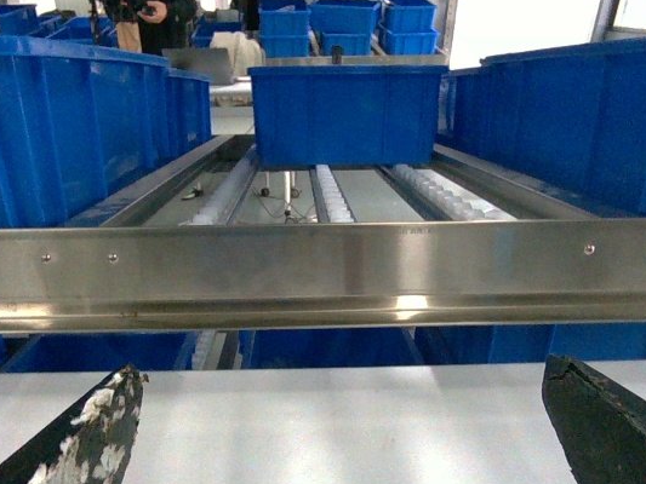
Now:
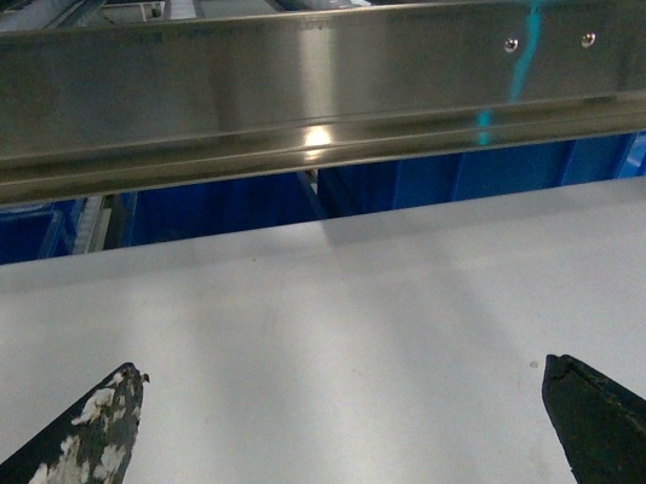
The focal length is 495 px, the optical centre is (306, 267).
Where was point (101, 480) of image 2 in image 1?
on the gripper
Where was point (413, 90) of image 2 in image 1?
[512, 275]
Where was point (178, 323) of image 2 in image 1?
[315, 433]
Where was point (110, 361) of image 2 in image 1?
[264, 455]
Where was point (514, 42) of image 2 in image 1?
[591, 248]
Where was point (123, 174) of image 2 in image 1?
[293, 316]
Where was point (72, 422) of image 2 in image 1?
on the gripper
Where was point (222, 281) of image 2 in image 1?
[350, 405]
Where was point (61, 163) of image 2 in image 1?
[254, 304]
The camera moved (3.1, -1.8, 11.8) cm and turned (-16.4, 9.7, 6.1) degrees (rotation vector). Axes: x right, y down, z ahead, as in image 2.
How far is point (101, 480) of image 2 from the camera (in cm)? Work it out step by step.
Match in image 1: it moves with the camera, so can't triangulate
Depth by eye ≈ 8.1 cm
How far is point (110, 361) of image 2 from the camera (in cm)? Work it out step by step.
Match in image 1: (264, 455)
Lens distortion: small
Corrected for the turn = (264, 455) rotated by (16.4, -9.7, -6.1) degrees = (195, 315)
Parallax in x = 195 − 110 = 85 px
Pixels from centre = 195 − 306 = -111 px
Depth = (focal length × move right − pixels from centre × move ahead) ÷ parallax = (495 × 3.1 − (-111) × 11.8) ÷ 85 = (1534.5 − (-1309.8)) ÷ 85 = 2844.3 ÷ 85 = 33.5 cm
